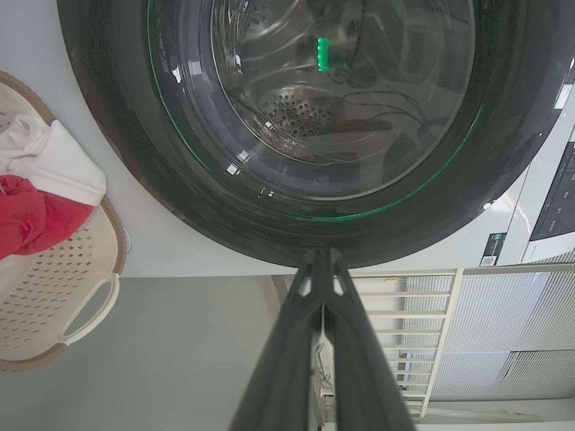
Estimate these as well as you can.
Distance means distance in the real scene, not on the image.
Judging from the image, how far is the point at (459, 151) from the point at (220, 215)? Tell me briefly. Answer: Somewhere around 30.2 cm.
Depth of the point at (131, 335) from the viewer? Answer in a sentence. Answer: The depth is 66.5 cm.
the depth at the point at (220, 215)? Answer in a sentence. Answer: That's 39.0 cm.
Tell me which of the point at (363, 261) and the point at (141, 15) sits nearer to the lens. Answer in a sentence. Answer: Pretty sure it's the point at (141, 15).
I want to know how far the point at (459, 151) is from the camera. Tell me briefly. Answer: Estimated at 30.8 cm.
